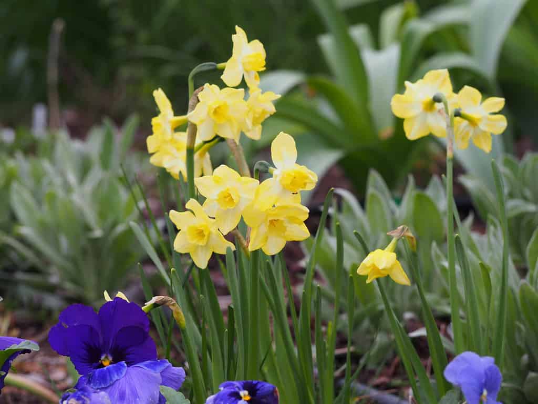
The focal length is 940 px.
the dried papery bud sheath at (169, 305) depth estimate:
50.0 cm.
length of the cluster of daffodil blooms at (226, 183):
11.7 cm.
viewer distance to the daffodil stalk at (450, 230):
53.5 cm.
